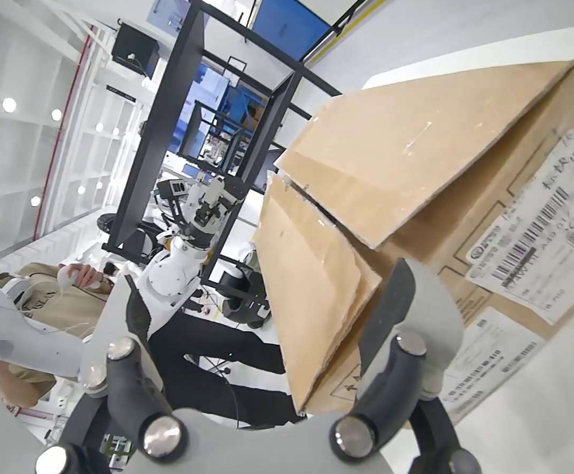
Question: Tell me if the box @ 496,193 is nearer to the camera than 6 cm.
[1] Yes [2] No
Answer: [2]

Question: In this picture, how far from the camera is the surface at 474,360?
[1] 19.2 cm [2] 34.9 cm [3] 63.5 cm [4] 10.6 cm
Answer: [1]

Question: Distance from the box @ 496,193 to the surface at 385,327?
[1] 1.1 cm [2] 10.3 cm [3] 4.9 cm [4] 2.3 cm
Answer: [2]

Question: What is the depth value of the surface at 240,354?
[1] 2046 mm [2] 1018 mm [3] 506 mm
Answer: [2]

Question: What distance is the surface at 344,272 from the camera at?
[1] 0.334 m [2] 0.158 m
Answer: [2]

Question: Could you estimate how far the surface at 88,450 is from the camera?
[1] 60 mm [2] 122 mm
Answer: [1]

